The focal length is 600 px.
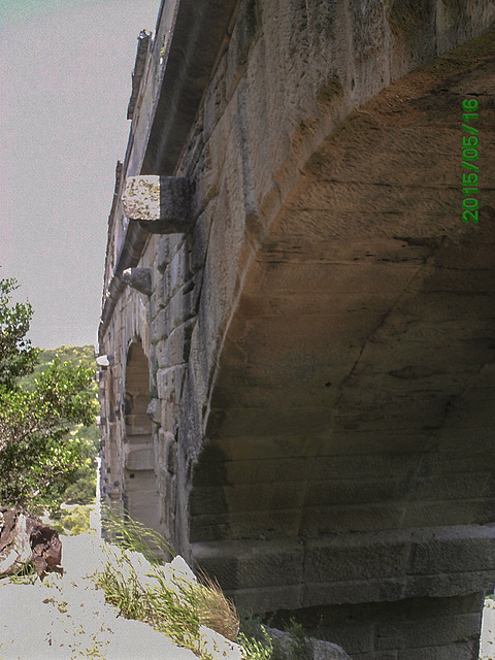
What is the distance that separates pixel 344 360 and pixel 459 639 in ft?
7.57

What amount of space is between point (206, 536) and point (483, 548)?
1670 mm

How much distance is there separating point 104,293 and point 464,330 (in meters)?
10.8

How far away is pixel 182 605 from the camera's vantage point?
256 cm

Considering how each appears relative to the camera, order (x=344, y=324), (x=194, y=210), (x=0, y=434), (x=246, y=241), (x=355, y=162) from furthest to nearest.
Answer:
1. (x=0, y=434)
2. (x=194, y=210)
3. (x=344, y=324)
4. (x=246, y=241)
5. (x=355, y=162)

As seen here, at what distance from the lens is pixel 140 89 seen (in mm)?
5320

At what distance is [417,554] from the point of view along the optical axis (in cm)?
357

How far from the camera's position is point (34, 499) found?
529cm

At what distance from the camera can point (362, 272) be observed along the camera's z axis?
2.18 meters

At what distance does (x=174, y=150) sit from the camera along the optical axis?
3654 mm

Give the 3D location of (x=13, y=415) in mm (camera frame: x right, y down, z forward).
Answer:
(-2020, 736, 5215)

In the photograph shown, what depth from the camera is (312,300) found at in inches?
91.2

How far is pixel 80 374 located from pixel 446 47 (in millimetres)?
5377

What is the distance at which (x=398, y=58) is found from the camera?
1155 millimetres

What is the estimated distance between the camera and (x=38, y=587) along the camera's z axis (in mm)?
2760

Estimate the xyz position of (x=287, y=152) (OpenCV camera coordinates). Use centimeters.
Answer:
(11, -50, 169)

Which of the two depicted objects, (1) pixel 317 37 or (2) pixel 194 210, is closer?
(1) pixel 317 37

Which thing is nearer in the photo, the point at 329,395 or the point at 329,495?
the point at 329,395

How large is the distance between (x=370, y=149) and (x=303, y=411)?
1664 mm

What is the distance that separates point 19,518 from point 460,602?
8.87 feet

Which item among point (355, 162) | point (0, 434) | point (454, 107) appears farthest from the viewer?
point (0, 434)

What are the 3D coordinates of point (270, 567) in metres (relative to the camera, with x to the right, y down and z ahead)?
(0.13, 1.33, 3.38)

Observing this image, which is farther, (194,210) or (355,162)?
(194,210)
